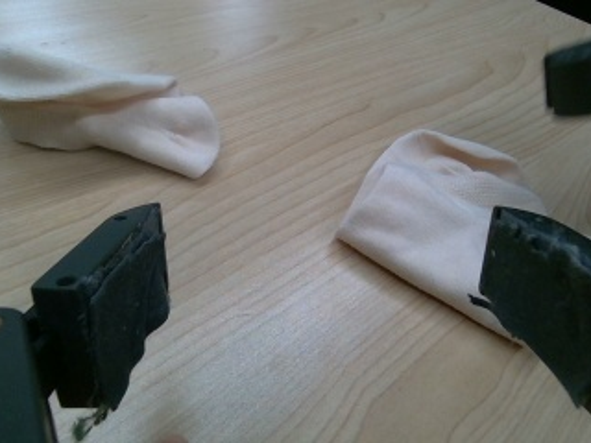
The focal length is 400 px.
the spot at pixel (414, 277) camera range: 0.154 m
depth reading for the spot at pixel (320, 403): 0.123 m
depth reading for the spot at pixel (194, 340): 0.130 m
